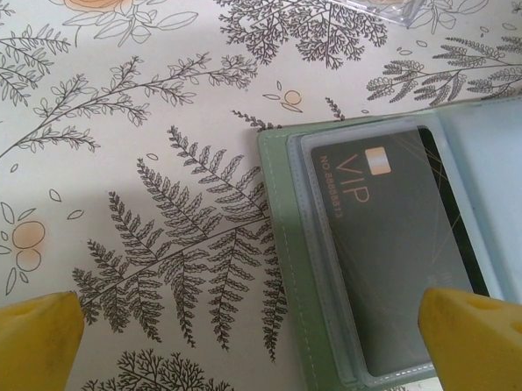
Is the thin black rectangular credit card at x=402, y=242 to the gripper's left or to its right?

right

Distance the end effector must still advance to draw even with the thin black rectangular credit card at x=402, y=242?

3.8 cm

